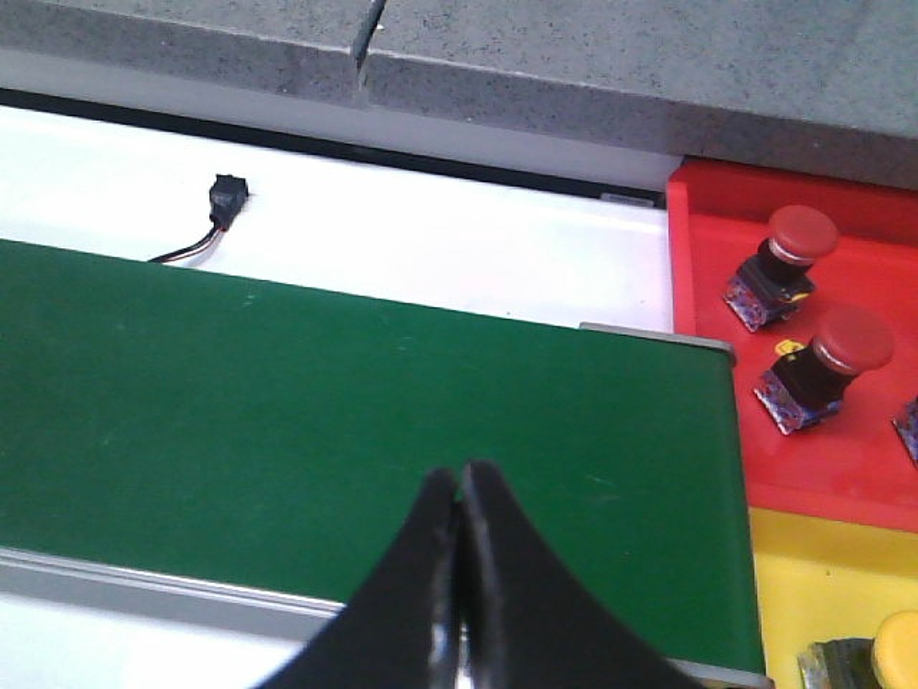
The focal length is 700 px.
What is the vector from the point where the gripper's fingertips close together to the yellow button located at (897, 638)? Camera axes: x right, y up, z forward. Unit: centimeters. [16.3, -8.4, 15.0]
